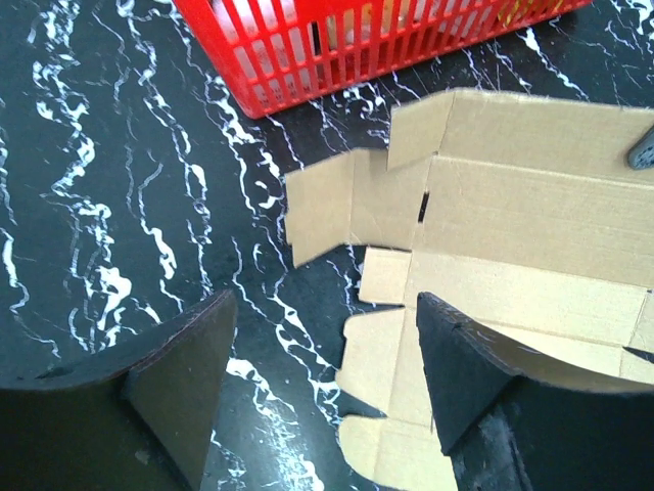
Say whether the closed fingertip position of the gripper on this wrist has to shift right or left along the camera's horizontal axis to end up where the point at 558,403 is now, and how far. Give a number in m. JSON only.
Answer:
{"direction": "right", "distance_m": 0.035}

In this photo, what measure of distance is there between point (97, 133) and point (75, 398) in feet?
1.424

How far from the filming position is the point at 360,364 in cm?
33.3

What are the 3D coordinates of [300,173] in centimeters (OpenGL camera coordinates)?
(-1.7, 4.7, -25.0)

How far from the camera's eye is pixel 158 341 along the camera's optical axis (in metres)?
0.093

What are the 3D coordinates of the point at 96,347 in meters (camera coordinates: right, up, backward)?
(-0.206, -0.087, -0.351)

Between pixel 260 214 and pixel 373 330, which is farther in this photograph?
pixel 260 214

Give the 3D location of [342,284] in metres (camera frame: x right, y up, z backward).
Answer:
(0.013, -0.032, -0.354)

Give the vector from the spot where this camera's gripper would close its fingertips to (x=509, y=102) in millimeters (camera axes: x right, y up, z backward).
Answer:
(99, 98, -63)

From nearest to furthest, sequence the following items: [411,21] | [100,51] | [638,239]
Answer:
[638,239], [411,21], [100,51]

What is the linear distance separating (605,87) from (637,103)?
0.108 ft

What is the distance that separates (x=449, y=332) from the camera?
0.108 metres

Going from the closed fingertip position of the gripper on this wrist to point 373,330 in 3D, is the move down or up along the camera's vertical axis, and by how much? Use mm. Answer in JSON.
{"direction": "down", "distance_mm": 50}

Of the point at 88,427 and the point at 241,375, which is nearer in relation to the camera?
the point at 88,427

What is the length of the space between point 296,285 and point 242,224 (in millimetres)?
79

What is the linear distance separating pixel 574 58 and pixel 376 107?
0.692 ft

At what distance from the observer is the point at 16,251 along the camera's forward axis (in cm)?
38.1

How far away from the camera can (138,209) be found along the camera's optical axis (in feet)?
1.265

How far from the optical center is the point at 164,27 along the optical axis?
0.446 meters

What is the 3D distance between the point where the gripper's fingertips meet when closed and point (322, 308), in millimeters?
203

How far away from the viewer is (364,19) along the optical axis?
31.7 centimetres

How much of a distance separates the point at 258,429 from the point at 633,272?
0.315 metres

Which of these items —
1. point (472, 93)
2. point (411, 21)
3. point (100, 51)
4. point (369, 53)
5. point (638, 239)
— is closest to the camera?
point (472, 93)

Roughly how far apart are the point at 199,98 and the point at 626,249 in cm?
40.4

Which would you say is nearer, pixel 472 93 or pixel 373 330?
pixel 472 93

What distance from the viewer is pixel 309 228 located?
0.292 metres

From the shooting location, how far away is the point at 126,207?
38.7cm
